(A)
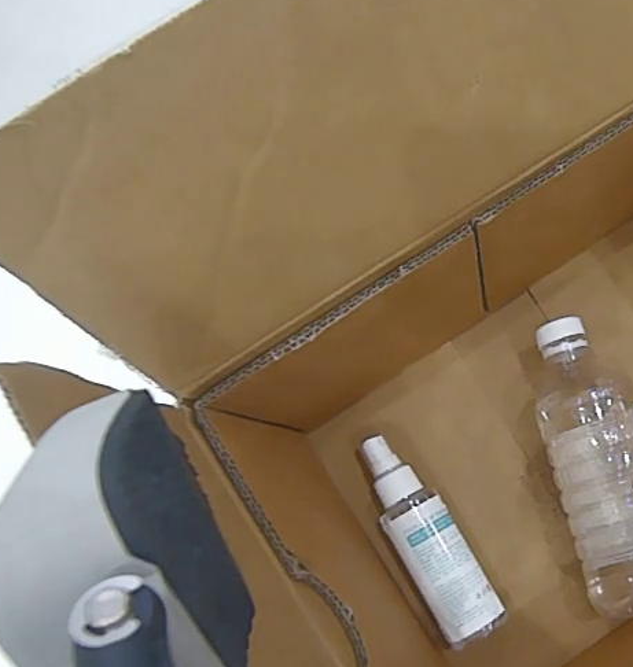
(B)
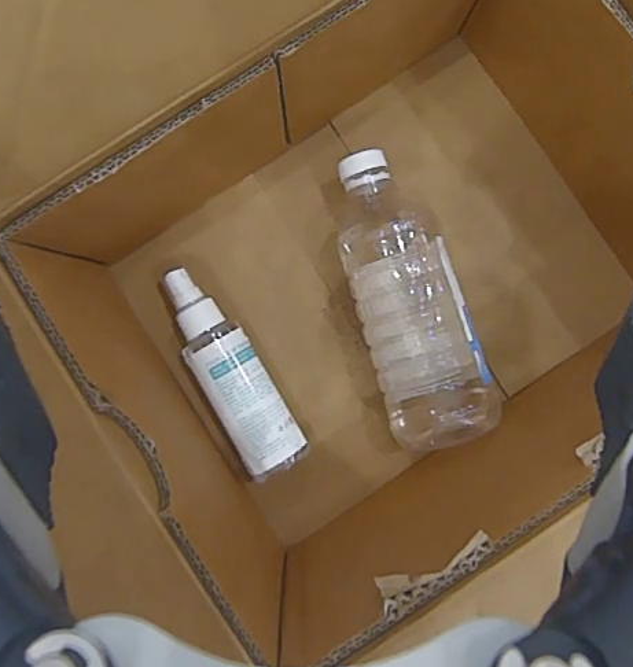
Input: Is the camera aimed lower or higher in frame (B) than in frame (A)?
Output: Lower.
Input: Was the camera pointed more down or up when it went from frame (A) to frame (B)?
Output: Down.
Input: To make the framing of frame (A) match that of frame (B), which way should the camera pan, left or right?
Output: Right.
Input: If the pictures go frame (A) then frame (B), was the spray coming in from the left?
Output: No.
